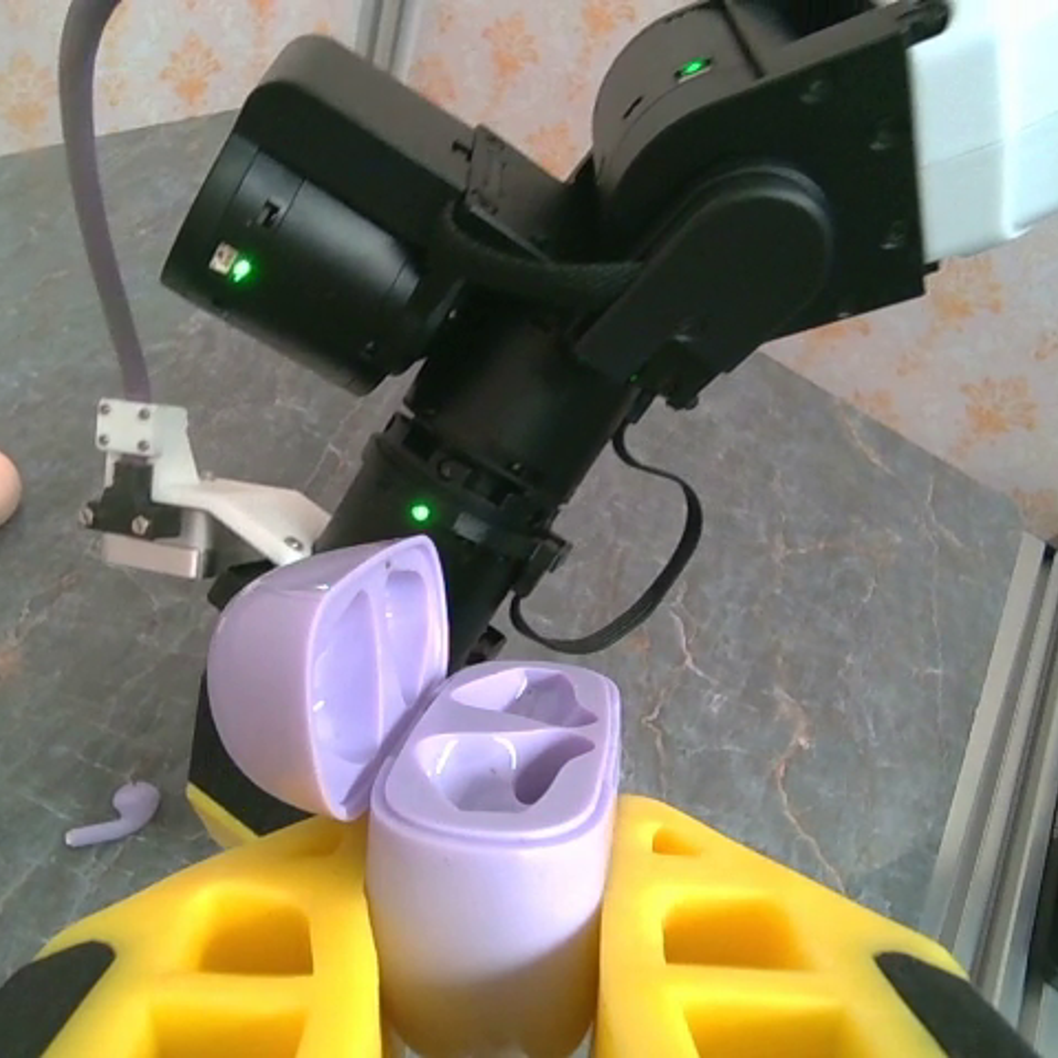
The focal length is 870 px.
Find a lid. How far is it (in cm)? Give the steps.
Pixel: (325, 660)
Edges: (312, 556), (354, 817)
Span in the image = √((354 − 312)² + (817 − 556)²) = 264 px
Real span ≈ 2.4 cm
Distance = focal length × real span ÷ span in the image = 870 × 2.4 ÷ 264 = 7.9 cm
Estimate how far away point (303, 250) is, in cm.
19.8
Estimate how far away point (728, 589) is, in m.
0.485
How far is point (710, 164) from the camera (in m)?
0.173
